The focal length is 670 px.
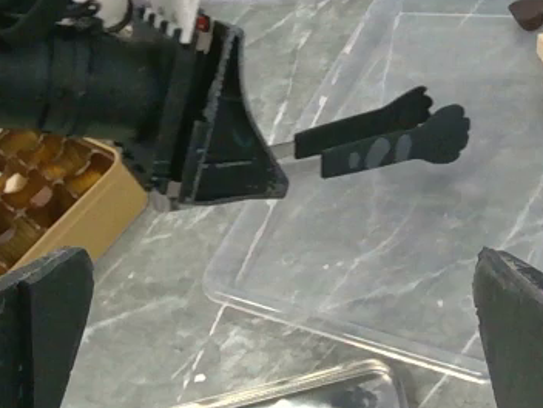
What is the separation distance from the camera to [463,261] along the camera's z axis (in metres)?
0.467

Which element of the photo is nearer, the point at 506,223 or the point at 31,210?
the point at 506,223

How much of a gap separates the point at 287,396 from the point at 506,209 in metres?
0.206

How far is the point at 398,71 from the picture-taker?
61.9 cm

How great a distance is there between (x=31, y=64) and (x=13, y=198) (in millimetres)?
333

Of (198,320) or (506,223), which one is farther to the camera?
(198,320)

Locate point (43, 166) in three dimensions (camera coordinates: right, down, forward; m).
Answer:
(-0.213, -0.036, 0.641)

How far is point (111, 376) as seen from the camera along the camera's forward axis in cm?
51.6

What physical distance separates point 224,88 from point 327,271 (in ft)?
0.635

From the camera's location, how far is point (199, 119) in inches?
14.15

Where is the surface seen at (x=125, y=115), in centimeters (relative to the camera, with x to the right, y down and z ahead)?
(-7.4, -4.6, 34.8)

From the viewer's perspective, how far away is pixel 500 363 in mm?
129

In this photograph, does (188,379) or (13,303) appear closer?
(13,303)

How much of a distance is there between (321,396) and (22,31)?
28.5 cm

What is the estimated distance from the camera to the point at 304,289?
50.1 centimetres

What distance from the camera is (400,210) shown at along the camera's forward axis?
20.32 inches

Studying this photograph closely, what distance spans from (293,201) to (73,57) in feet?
0.887

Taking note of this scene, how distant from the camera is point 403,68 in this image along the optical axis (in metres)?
0.619

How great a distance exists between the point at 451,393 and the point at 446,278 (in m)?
0.083

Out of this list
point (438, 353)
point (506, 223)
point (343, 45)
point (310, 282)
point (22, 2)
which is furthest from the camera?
point (343, 45)

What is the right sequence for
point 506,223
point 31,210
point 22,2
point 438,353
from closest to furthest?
point 22,2, point 438,353, point 506,223, point 31,210

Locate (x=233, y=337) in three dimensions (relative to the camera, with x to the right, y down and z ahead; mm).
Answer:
(-27, 98, 497)

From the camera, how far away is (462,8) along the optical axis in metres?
0.645
